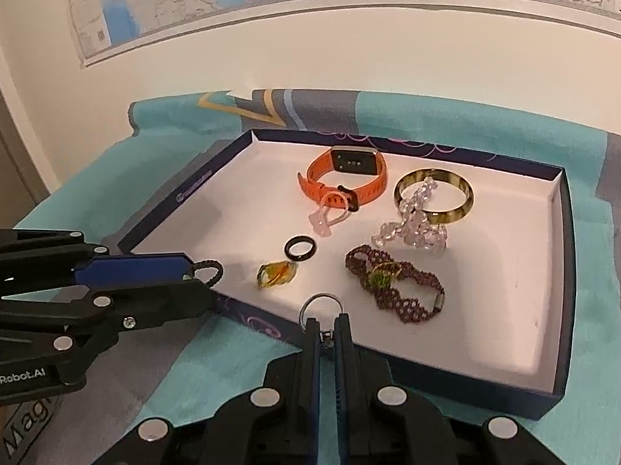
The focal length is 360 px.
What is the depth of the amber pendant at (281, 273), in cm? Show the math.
Real size ≈ 2.7 cm
Edge pixels: (256, 277), (296, 271)
Apparent size = √((296 - 256)² + (277 - 271)²) = 40 px
Depth = focal length × real size / apparent size = 360 × 2.7 / 40 = 24.3 cm
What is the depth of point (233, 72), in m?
0.419
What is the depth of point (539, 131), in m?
0.270
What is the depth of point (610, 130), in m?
0.242
